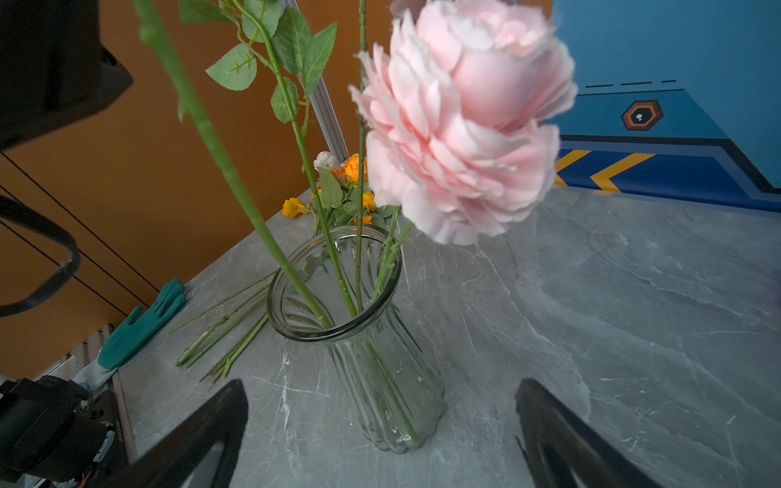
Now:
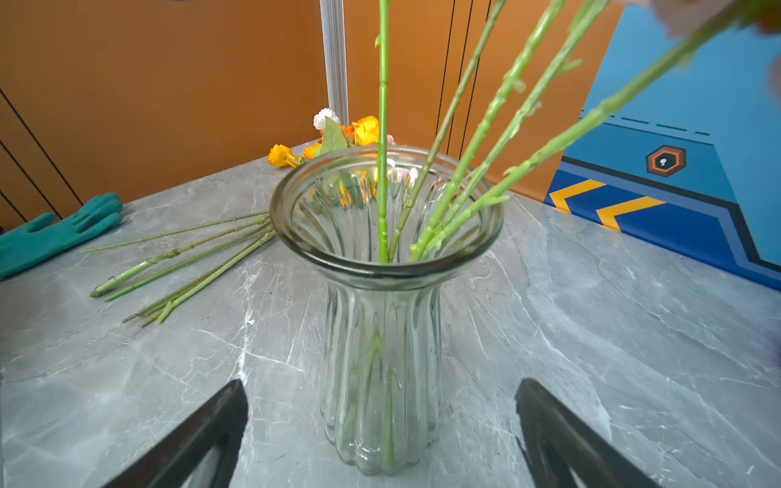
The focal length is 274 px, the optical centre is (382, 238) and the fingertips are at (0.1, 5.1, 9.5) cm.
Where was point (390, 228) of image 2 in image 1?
[349, 284]
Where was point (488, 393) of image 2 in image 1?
[478, 388]
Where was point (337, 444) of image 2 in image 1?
[372, 439]
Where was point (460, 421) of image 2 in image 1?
[454, 416]
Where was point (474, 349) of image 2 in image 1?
[466, 350]
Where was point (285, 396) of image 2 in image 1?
[318, 419]
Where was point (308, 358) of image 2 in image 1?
[332, 384]
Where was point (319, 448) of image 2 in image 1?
[346, 455]
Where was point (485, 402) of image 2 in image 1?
[476, 396]
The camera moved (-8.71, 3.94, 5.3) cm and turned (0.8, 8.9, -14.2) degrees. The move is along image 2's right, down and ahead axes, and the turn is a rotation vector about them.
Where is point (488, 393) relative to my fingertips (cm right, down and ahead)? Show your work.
In image 1: (478, 388)
Lens distortion: small
Corrected for the turn = (478, 388) rotated by (-0.8, -8.9, 14.2) degrees = (395, 402)
Shift in x = 395 − 488 = -93 px
Pixels from centre = 395 − 382 = 13 px
Depth = (focal length × move right − pixels from centre × move ahead) / shift = (274 × (-8.71) − 13 × 5.3) / (-93) = (-2386.54 − 68.9) / (-93) = -2455.44 / (-93) = 26.4 cm
Right of the camera ≈ 10.3 cm
Down from the camera ≈ 14.0 cm
From the fingertips = (right, down, depth) − fingertips = (10.3, 14.0, 26.4) − (0.1, 5.1, 9.5) = (10.2, 8.9, 16.9) cm
Between the fingers? no
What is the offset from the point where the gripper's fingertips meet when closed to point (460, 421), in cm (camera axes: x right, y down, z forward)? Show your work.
In image 1: (454, 416)
Lens distortion: small
Corrected for the turn = (454, 416) rotated by (-0.8, -8.9, 14.2) degrees = (365, 426)
Shift in x = 365 − 460 = -95 px
Pixels from centre = 365 − 382 = -17 px
Depth = (focal length × move right − pixels from centre × move ahead) / shift = (274 × (-8.71) − (-17) × 5.3) / (-95) = (-2386.54 − (-90.1)) / (-95) = -2296.44 / (-95) = 24.2 cm
Right of the camera ≈ 6.9 cm
Down from the camera ≈ 15.1 cm
From the fingertips = (right, down, depth) − fingertips = (6.9, 15.1, 24.2) − (0.1, 5.1, 9.5) = (6.8, 10.0, 14.7) cm
Between the fingers? no
